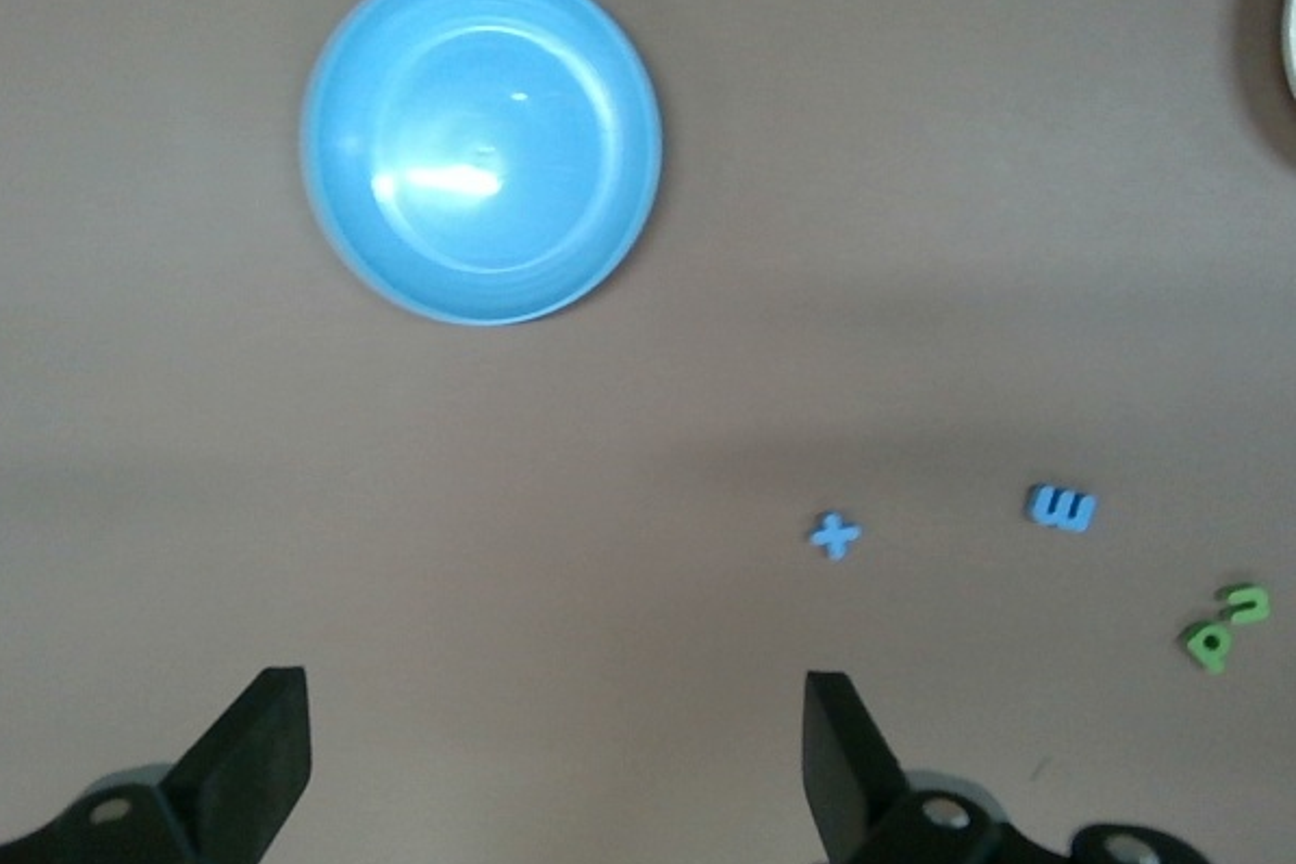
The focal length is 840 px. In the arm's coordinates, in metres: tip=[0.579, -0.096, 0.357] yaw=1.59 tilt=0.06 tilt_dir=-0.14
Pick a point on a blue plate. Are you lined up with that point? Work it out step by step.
Blue plate: pixel (483, 140)
Where the gripper would land: (597, 414)
Offset right in the picture: about -0.063 m
Offset up in the picture: about 0.165 m
Picture right, in the arm's axes = (cos(yaw), sin(yaw)) = (cos(1.59), sin(1.59)) = (-0.019, 1.000)
Picture up, in the arm's axes = (-sin(yaw), cos(yaw)) = (-1.000, -0.019)
Move = offset right * picture right + offset up * picture up = -0.063 * (-0.019, 1.000) + 0.165 * (-1.000, -0.019) = (-0.164, -0.066) m
New position = tip + move = (0.579, -0.096) + (-0.164, -0.066) = (0.415, -0.162) m
Distance to move = sqrt((-0.164)^2 + (-0.066)^2) = 0.177 m
Lined up (within 0.02 m)? 0.177 >= 0.02, so no
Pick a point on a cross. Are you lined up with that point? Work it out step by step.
Cross: pixel (834, 537)
Where the gripper would land: (597, 414)
Offset right in the picture: about 0.148 m
Offset up in the picture: about -0.082 m
Picture right, in the arm's axes = (cos(yaw), sin(yaw)) = (cos(1.59), sin(1.59)) = (-0.019, 1.000)
Picture up, in the arm's axes = (-sin(yaw), cos(yaw)) = (-1.000, -0.019)
Move = offset right * picture right + offset up * picture up = 0.148 * (-0.019, 1.000) + (-0.082) * (-1.000, -0.019) = (0.079, 0.150) m
New position = tip + move = (0.579, -0.096) + (0.079, 0.150) = (0.658, 0.054) m
Distance to move = sqrt(0.079^2 + 0.150^2) = 0.170 m
Lined up (within 0.02 m)? 0.170 >= 0.02, so no
